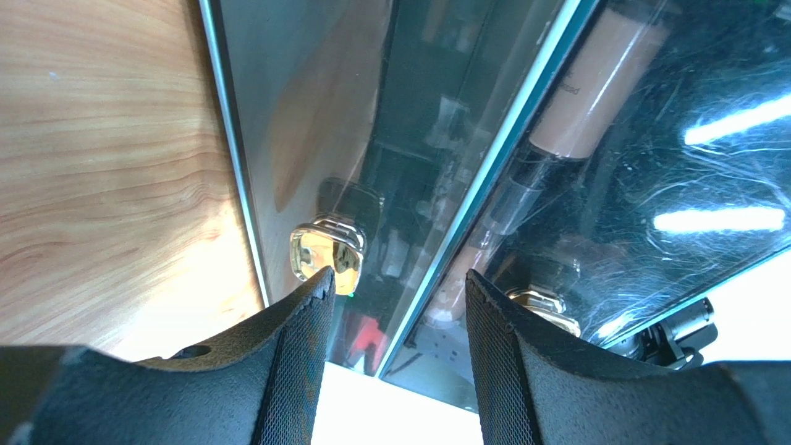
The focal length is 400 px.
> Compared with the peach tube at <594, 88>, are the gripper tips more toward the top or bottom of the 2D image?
The gripper tips are nearer the bottom of the 2D image than the peach tube at <594, 88>.
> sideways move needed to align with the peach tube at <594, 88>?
Just about 2 inches right.
